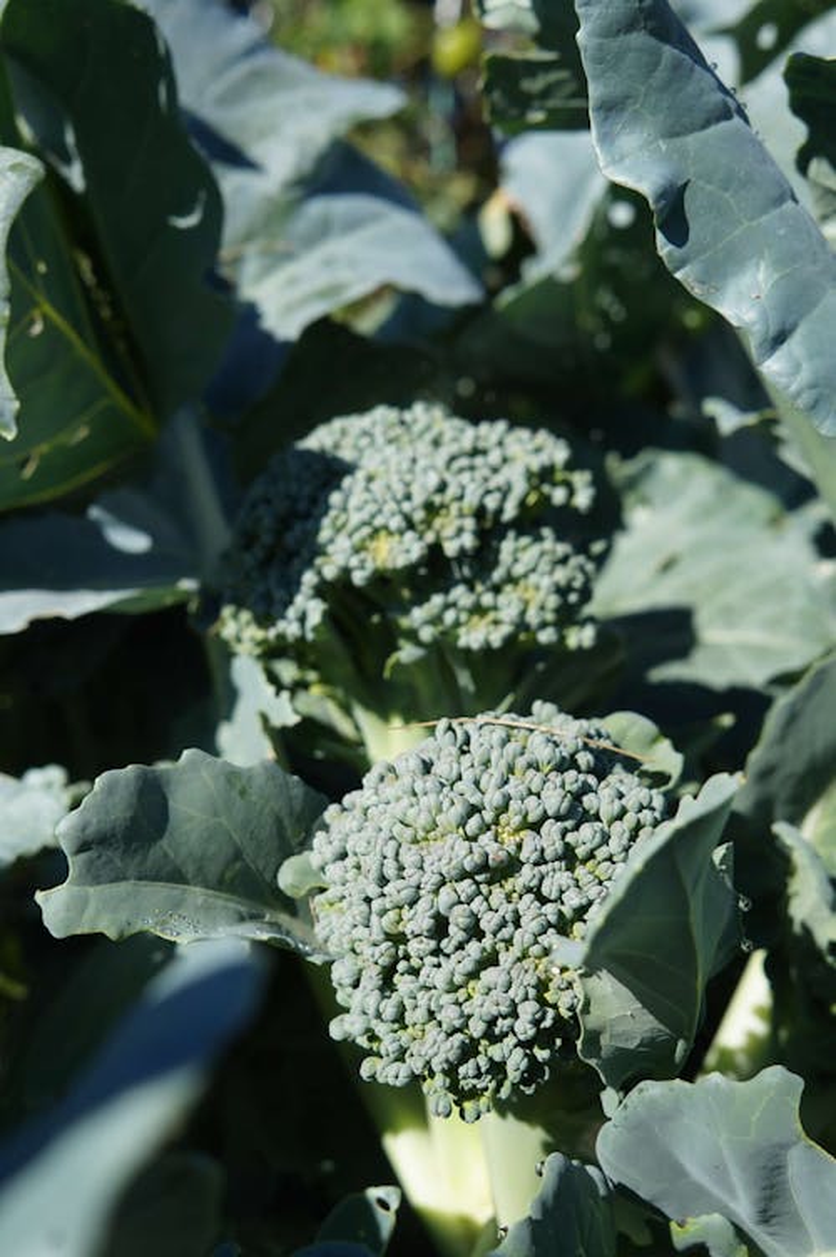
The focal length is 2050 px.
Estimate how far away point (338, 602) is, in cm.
69.1
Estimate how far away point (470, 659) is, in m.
0.68
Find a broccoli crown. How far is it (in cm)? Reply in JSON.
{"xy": [472, 900], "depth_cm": 56.8}
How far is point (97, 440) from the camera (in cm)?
75.2
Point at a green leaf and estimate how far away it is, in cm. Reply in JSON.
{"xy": [659, 945], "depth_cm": 54.3}
